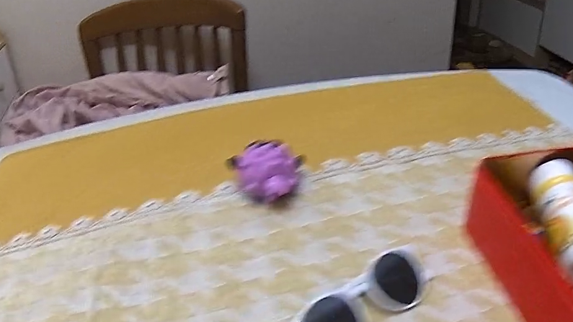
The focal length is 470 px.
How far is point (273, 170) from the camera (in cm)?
37.7
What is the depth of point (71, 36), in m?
0.94
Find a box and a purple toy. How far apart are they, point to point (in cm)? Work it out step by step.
Box: pixel (501, 225), depth ≈ 31.5 cm
Purple toy: pixel (266, 167), depth ≈ 37.4 cm
Difference across the image ≈ 18.1 cm
Depth difference = 37.4 - 31.5 = 5.9 cm
Distance = √(difference across the image² + depth difference²) = √(18.1² + 5.9²) = 19.0 cm
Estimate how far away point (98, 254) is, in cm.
34.2
